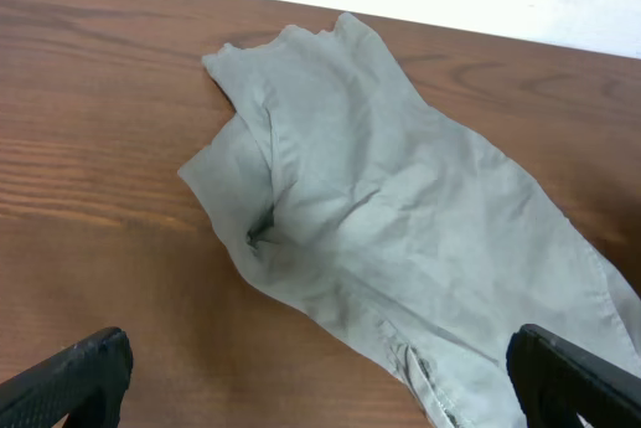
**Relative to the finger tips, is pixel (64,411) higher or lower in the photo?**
lower

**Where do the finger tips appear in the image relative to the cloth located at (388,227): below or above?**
below

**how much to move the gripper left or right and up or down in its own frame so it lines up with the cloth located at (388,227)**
right: 62 mm and down: 112 mm

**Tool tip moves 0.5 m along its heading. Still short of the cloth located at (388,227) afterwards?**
no

